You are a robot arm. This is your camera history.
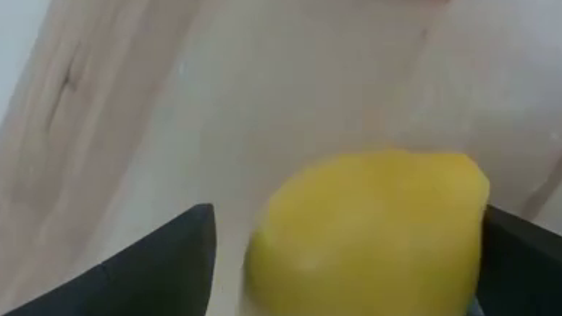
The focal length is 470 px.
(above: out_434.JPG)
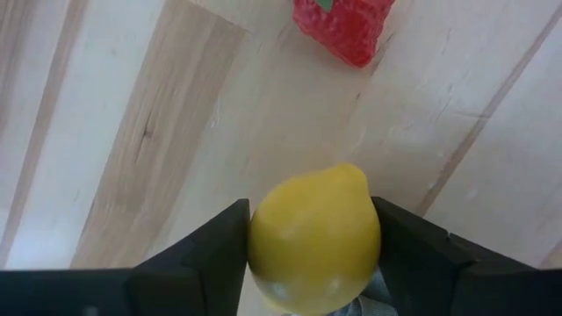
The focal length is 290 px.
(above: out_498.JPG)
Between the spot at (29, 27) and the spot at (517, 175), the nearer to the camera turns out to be the spot at (517, 175).
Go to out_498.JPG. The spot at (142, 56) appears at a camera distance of 12.3 cm.
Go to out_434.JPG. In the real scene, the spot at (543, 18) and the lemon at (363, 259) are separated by 6.8 cm, point to point.
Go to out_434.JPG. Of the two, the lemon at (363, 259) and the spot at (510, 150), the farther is the spot at (510, 150).
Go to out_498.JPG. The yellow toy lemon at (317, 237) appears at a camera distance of 8.2 cm.
